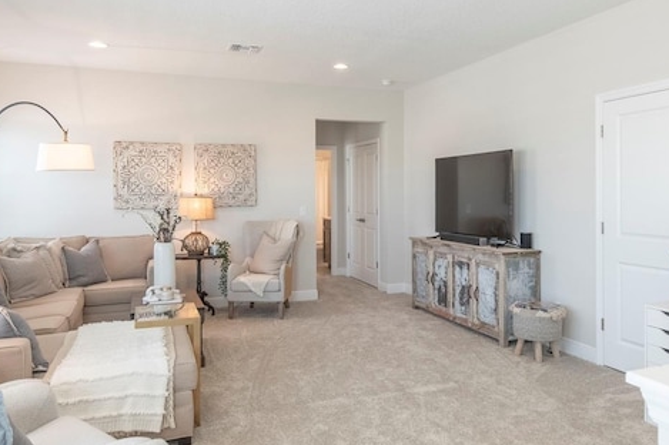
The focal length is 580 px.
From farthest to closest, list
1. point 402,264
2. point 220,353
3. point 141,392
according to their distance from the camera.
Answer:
point 402,264
point 220,353
point 141,392

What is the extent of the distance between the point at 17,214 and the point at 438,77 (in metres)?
4.64

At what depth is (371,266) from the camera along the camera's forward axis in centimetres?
816

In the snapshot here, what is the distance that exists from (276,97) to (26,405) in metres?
5.23

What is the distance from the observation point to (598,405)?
3.35 metres

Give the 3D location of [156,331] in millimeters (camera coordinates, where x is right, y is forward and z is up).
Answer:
(-1053, 3466, -649)

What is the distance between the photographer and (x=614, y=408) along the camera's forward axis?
329 centimetres

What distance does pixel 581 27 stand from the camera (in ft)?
14.5

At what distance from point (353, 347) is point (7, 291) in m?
2.66

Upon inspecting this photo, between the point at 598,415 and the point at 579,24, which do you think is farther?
the point at 579,24

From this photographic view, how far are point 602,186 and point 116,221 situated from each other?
15.7ft

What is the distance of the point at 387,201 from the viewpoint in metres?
7.50

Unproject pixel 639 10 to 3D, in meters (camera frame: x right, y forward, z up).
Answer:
(2.08, 3.91, 1.44)

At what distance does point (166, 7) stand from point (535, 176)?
10.5ft

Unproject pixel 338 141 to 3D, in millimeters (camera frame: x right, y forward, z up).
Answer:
(78, 9199, 1263)

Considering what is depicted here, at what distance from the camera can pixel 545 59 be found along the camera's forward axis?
4814 millimetres

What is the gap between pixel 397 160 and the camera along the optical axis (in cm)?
745

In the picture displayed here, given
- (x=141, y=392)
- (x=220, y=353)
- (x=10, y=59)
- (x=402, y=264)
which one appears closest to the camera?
(x=141, y=392)

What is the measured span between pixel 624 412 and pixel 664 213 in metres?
1.38

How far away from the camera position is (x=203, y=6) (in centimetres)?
416

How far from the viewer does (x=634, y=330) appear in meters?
3.96

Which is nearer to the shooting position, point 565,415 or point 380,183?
point 565,415

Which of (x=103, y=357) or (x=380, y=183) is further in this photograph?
(x=380, y=183)
